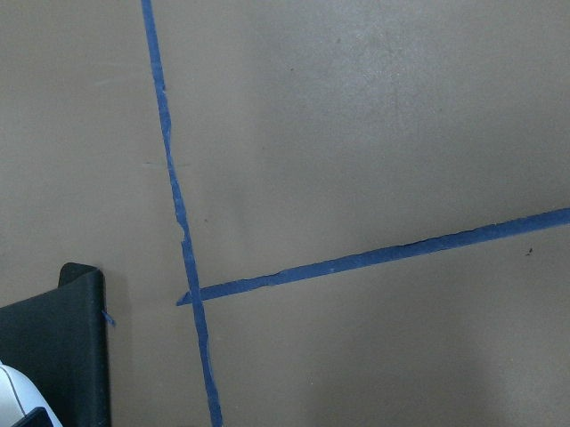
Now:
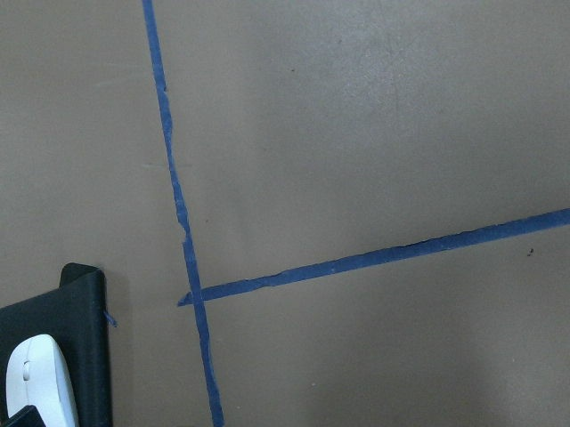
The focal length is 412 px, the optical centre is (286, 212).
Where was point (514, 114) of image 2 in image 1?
[513, 113]
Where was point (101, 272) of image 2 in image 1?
[100, 272]
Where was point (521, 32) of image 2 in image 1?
[520, 31]
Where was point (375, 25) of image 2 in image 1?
[374, 24]
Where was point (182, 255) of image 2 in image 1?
[181, 255]
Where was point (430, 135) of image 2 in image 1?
[429, 134]
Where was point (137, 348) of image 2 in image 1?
[136, 347]
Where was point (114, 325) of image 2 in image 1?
[113, 324]
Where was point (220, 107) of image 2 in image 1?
[219, 106]
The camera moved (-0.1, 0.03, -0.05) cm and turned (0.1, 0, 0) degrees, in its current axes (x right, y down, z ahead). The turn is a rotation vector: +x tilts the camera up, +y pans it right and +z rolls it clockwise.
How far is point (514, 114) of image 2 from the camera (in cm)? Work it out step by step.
In image 1: (513, 113)
Lens distortion: small
Corrected for the turn = (513, 113) rotated by (-0.1, 0, 0) degrees = (513, 114)
Parallax in x = 513 − 514 = -1 px, too small to triangulate
Estimated depth ≈ 28.1 cm
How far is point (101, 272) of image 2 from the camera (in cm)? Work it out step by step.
In image 1: (100, 272)
Lens distortion: small
Corrected for the turn = (100, 272) rotated by (-0.1, 0, 0) degrees = (100, 273)
Parallax in x = 100 − 101 = -1 px, too small to triangulate
Estimated depth ≈ 35.7 cm
